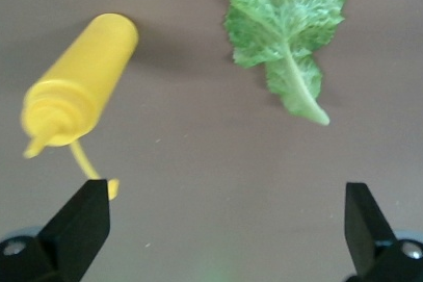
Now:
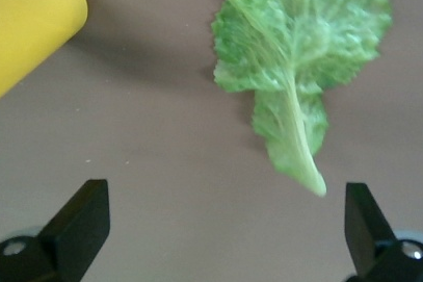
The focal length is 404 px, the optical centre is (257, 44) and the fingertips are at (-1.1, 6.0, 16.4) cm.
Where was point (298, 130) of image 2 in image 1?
[300, 83]
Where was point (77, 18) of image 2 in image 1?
[133, 40]
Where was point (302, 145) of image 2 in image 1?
[305, 92]
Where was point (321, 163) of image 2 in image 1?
[322, 103]
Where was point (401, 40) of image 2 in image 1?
[358, 2]
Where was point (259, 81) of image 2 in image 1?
[265, 55]
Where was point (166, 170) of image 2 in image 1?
[214, 134]
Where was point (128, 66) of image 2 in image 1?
[172, 66]
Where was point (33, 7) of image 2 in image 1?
[110, 40]
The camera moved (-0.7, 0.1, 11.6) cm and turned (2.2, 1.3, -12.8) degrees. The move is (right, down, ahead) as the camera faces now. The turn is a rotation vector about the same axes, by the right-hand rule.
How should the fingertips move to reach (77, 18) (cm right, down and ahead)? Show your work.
Same point in image 1: (133, 40)
Lens distortion: small
Without the rotation = (133, 40) rotated by (-2.2, -1.3, 12.8) degrees = (125, 27)
Shift in x = 125 - 77 = 48 px
Pixels from centre = 125 - 257 = -132 px
Depth = (focal length * move right - pixels from centre * move ahead) / shift = (404 * (-0.7) - (-132) * 11.6) / 48 = (-282.8 - (-1531.2)) / 48 = 1248.4 / 48 = 26.0 cm
Right of the camera = (x - centre x) * depth / focal length = (77 - 257) * 26.0 / 404 = -11.6 cm
Down from the camera = (y - centre y) * depth / focal length = (18 - 44) * 26.0 / 404 = -1.7 cm
From the fingertips = (right, down, depth) - fingertips = (-11.6, -1.7, 26.0) - (-1.1, 6.0, 16.4) = (-10.5, -7.7, 9.6) cm
Between the fingers? no
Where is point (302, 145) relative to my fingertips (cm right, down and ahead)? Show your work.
Same point in image 1: (305, 92)
Lens distortion: small
Without the rotation = (305, 92) rotated by (-2.2, -1.3, 12.8) degrees = (282, 116)
Shift in y = 116 - 145 = -29 px
Pixels from centre = 116 - 44 = 72 px
Depth = (focal length * move down - pixels from centre * move ahead) / shift = (404 * 0.1 - 72 * 11.6) / (-29) = (40.4 - 835.2) / (-29) = -794.8 / (-29) = 27.4 cm
Right of the camera = (x - centre x) * depth / focal length = (302 - 257) * 27.4 / 404 = 3.1 cm
Down from the camera = (y - centre y) * depth / focal length = (145 - 44) * 27.4 / 404 = 6.8 cm
From the fingertips = (right, down, depth) - fingertips = (3.1, 6.8, 27.4) - (-1.1, 6.0, 16.4) = (4.2, 0.8, 11.0) cm
Between the fingers? no
